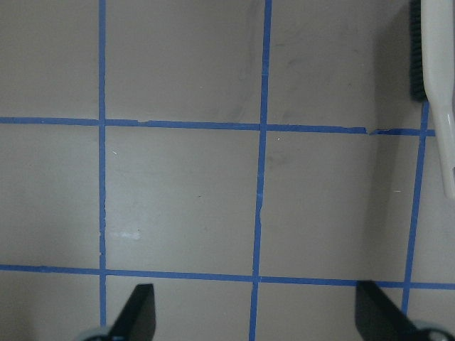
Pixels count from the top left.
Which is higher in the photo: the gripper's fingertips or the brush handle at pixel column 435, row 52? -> the brush handle at pixel column 435, row 52
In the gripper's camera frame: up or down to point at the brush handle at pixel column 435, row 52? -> up
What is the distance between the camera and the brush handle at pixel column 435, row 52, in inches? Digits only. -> 16.6
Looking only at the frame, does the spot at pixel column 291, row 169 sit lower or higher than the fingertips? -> higher
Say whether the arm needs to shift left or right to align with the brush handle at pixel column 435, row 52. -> right
